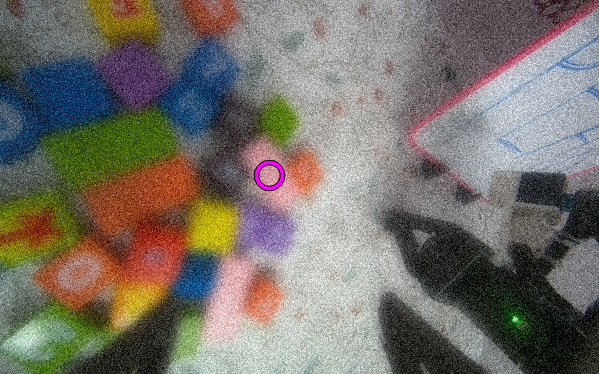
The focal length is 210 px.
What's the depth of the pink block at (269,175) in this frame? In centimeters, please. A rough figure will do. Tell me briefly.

Estimated at 18 centimeters.

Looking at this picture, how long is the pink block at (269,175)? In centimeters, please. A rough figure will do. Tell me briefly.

Approximately 6 centimeters.

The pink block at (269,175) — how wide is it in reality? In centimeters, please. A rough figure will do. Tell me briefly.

Somewhere near 3 centimeters.

